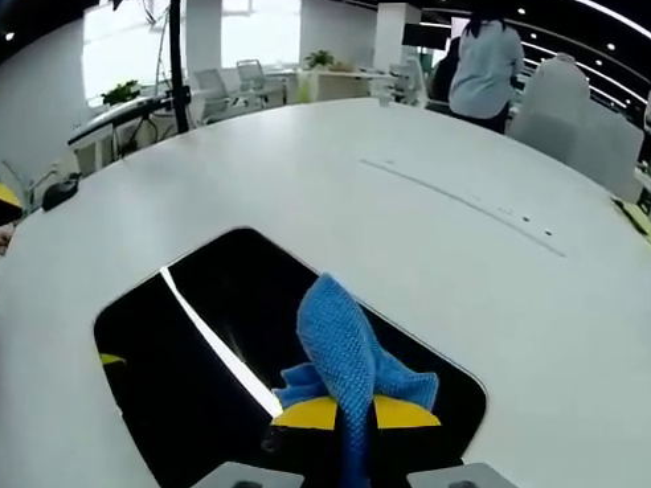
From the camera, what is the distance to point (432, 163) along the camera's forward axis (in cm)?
39.5

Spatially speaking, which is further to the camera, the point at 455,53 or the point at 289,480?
the point at 455,53

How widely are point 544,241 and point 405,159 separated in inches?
9.20

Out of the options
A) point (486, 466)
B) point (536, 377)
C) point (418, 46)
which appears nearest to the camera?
point (486, 466)

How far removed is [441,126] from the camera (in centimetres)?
64.3

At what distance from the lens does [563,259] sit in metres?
0.220

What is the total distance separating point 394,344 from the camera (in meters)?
0.147

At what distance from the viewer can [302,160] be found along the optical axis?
0.381 metres

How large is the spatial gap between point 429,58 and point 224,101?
275.3 cm

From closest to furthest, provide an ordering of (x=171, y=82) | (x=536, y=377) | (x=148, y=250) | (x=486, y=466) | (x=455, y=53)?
(x=486, y=466)
(x=536, y=377)
(x=148, y=250)
(x=171, y=82)
(x=455, y=53)

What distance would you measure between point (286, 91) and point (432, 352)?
4557 millimetres

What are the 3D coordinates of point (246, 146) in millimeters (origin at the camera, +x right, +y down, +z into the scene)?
(-136, -171, 450)

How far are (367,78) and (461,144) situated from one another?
395.7 cm

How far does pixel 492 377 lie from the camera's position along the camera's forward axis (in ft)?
0.426

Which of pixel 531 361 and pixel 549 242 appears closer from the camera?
pixel 531 361

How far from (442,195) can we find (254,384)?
28.5 centimetres

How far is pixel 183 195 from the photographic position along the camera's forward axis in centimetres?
31.0

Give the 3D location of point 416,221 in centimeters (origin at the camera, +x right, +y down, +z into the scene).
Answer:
(8.7, -2.3, 25.9)

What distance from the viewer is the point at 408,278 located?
19.8cm

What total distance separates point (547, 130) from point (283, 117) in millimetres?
831

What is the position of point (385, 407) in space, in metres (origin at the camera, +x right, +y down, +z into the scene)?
(0.021, 0.058, 0.085)

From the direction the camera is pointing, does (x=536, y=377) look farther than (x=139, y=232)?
No

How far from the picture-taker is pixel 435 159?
0.411 metres
